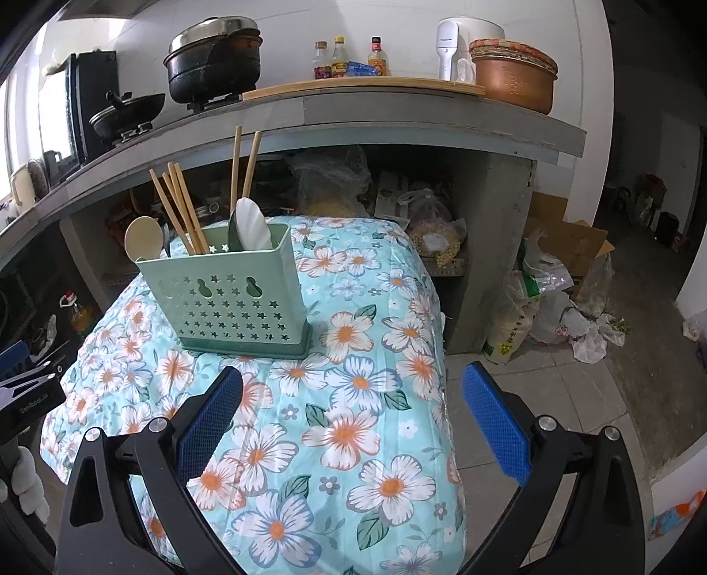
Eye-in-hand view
the spot at (x=374, y=300) or the spot at (x=542, y=393) nearer camera: The spot at (x=374, y=300).
lens-to-spot at (x=572, y=352) distance: 80 centimeters.
the spot at (x=208, y=237) camera depth: 28 centimeters.
the spot at (x=383, y=514) z distance from camera: 16 centimeters.
est. distance the spot at (x=374, y=300) to the spot at (x=542, y=393): 78 centimeters.
viewer distance to the spot at (x=355, y=269): 40 centimeters.
